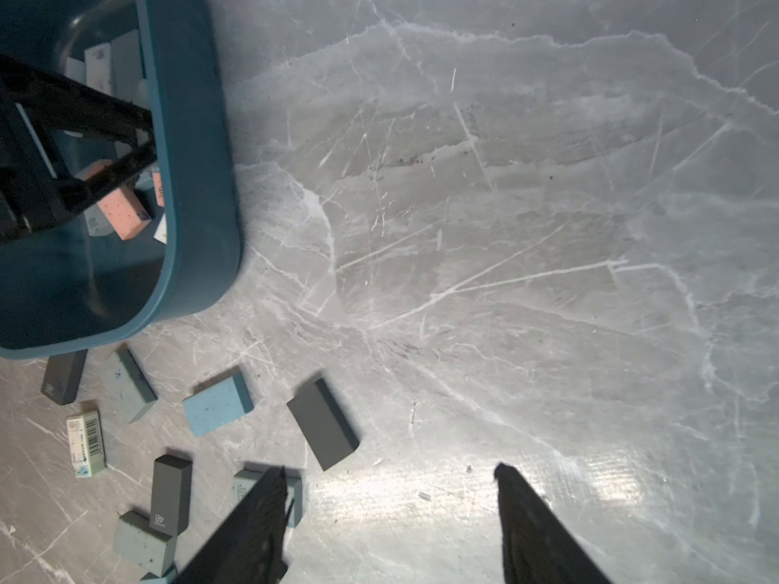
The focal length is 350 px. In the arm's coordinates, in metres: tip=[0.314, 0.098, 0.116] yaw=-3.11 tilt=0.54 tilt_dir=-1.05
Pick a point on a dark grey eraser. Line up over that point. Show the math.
Dark grey eraser: at (65, 366)
Going straight down, the gripper lands at: (443, 387)
Offset right in the picture ≈ -0.283 m
Offset up in the picture ≈ -0.004 m
Picture right, in the arm's axes = (cos(yaw), sin(yaw)) = (cos(-3.11), sin(-3.11)) = (-1.000, -0.032)
Picture up, in the arm's axes = (-sin(yaw), cos(yaw)) = (0.032, -1.000)
Move = offset right × picture right + offset up × picture up = -0.283 × (-1.000, -0.032) + (-0.004) × (0.032, -1.000) = (0.283, 0.013) m
New position = tip + move = (0.314, 0.098) + (0.283, 0.013) = (0.597, 0.111) m
Distance to move = √(0.283² + 0.013²) = 0.283 m
Lined up before the move (within 0.02 m)? 0.283 ≥ 0.02, so no
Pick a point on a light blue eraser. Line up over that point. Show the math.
Light blue eraser: at (222, 402)
Going straight down, the gripper lands at: (443, 387)
Offset right in the picture ≈ -0.142 m
Offset up in the picture ≈ -0.018 m
Picture right, in the arm's axes = (cos(yaw), sin(yaw)) = (cos(-3.11), sin(-3.11)) = (-1.000, -0.032)
Picture up, in the arm's axes = (-sin(yaw), cos(yaw)) = (0.032, -1.000)
Move = offset right × picture right + offset up × picture up = -0.142 × (-1.000, -0.032) + (-0.018) × (0.032, -1.000) = (0.141, 0.023) m
New position = tip + move = (0.314, 0.098) + (0.141, 0.023) = (0.455, 0.121) m
Distance to move = √(0.141² + 0.023²) = 0.143 m
Lined up before the move (within 0.02 m)? 0.143 ≥ 0.02, so no
